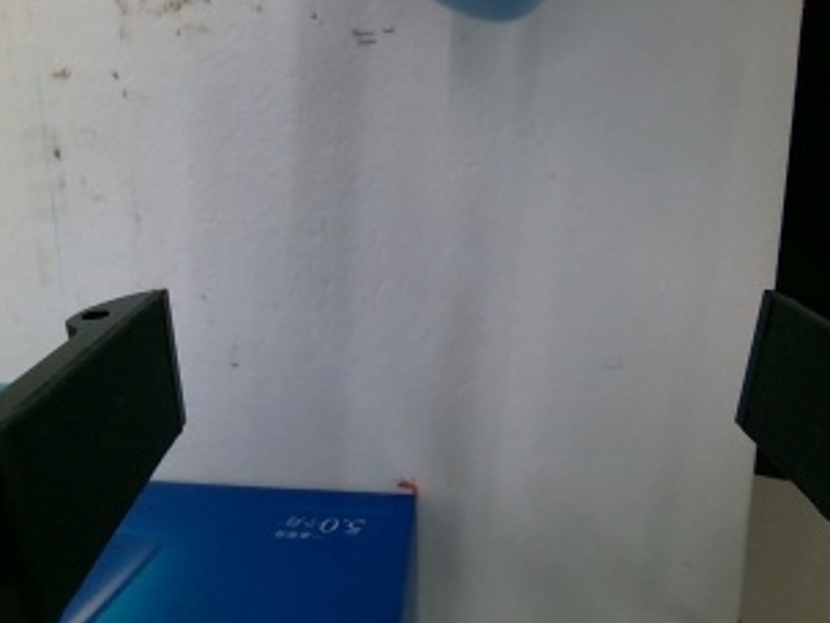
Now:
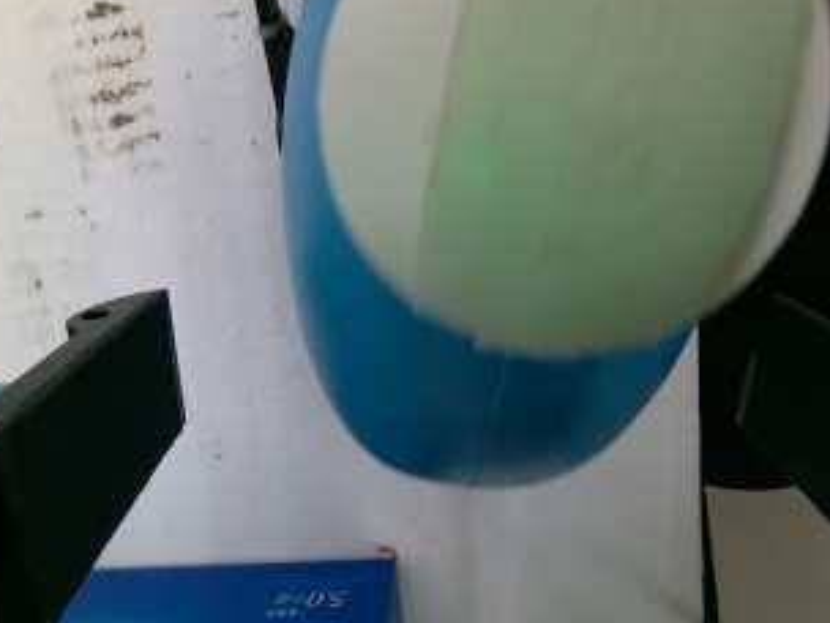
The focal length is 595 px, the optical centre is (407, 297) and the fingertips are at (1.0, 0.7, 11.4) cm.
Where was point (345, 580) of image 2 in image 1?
[362, 510]
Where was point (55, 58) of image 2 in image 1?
out of view
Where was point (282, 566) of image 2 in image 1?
[292, 492]
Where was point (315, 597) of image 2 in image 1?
[329, 523]
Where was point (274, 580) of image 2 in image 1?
[284, 503]
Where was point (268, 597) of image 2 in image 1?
[278, 518]
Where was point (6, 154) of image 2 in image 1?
[37, 2]
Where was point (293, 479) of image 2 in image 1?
[314, 397]
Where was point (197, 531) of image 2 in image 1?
[202, 446]
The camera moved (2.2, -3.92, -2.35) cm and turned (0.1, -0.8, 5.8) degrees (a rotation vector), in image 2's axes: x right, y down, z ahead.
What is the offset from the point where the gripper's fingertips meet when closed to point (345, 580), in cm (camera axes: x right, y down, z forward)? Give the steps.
Match in image 1: (362, 510)
Lens distortion: small
Without the rotation = (362, 510) rotated by (-0.1, 0.8, -5.8) degrees = (392, 514)
Parallax in y = 514 - 580 = -66 px
Pixels from centre = 514 - 297 = 217 px
Depth = (focal length * move down - pixels from centre * move ahead) / parallax = (595 * (-3.92) - 217 * (-2.35)) / (-66) = (-2332.4 - (-509.95)) / (-66) = -1822.45 / (-66) = 27.6 cm
Right of the camera = (x - centre x) * depth / focal length = (345 - 407) * 27.6 / 595 = -2.9 cm
Down from the camera = (y - centre y) * depth / focal length = (580 - 297) * 27.6 / 595 = 13.1 cm
Offset = (right, down, depth) - fingertips = (-2.9, 13.1, 27.6) - (1.0, 0.7, 11.4) = (-3.9, 12.4, 16.2) cm
If I closed now, would that point be between the fingertips? no
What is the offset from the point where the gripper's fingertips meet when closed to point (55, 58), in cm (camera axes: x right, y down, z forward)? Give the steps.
Match in image 1: out of view, so can't triangulate
Depth ~ 25.5 cm
Right of the camera ~ -15.2 cm
Down from the camera ~ -10.4 cm
Offset = (right, down, depth) - fingertips = (-15.2, -10.4, 25.5) - (1.0, 0.7, 11.4) = (-16.2, -11.1, 14.1) cm
If I closed now, would that point be between the fingertips? no
